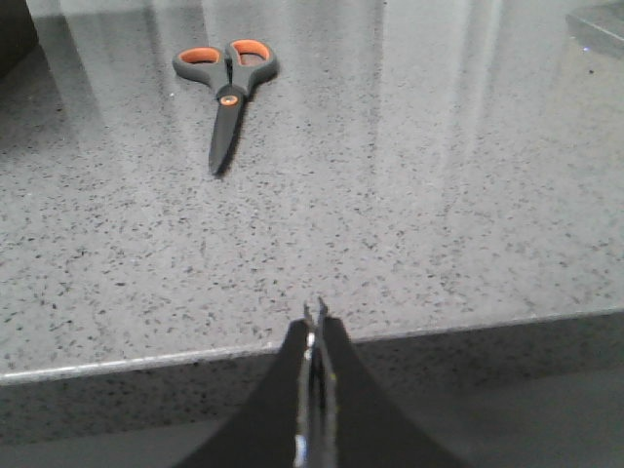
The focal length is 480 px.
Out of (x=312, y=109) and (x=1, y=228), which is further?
(x=312, y=109)

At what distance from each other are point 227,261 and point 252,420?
5.05 inches

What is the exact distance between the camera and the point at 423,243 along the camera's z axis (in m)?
0.205

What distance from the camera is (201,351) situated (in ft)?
0.535

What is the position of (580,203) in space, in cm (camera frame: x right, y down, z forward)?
(12.4, -1.0, 22.5)

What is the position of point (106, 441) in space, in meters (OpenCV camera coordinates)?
(-0.073, 0.076, 0.169)

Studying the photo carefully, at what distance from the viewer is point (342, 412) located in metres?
0.075

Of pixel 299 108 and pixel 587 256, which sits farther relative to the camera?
pixel 299 108

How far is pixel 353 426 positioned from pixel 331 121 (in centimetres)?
24.8

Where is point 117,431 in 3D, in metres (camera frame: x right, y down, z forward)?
(-0.071, 0.074, 0.172)

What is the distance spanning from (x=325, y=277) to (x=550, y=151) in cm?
15.8

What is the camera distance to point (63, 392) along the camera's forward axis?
160 millimetres

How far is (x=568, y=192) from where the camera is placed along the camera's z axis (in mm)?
232

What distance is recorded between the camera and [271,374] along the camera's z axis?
8.8 cm

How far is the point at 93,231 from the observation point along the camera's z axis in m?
0.217

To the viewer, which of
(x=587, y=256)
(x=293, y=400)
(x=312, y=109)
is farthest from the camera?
(x=312, y=109)

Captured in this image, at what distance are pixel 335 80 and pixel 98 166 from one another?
179mm

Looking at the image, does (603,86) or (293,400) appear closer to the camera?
(293,400)

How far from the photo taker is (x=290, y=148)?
0.274m

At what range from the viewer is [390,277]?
189 millimetres

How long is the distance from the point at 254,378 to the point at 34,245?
11.9 centimetres

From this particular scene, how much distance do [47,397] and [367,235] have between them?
0.437 feet

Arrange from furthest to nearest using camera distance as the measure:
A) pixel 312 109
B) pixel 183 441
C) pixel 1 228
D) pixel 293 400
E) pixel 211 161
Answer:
pixel 312 109 → pixel 211 161 → pixel 1 228 → pixel 183 441 → pixel 293 400
